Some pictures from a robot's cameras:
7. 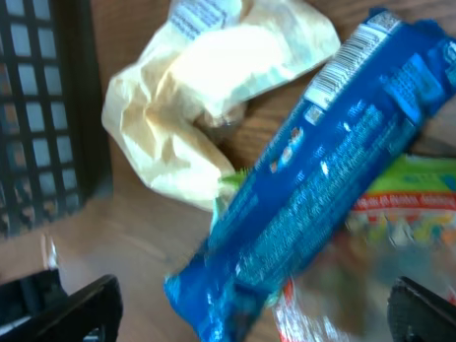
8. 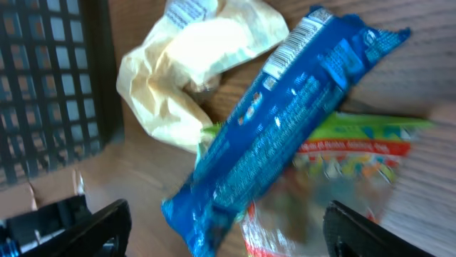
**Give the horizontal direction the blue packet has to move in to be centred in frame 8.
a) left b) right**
a)

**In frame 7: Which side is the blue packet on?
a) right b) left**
a)

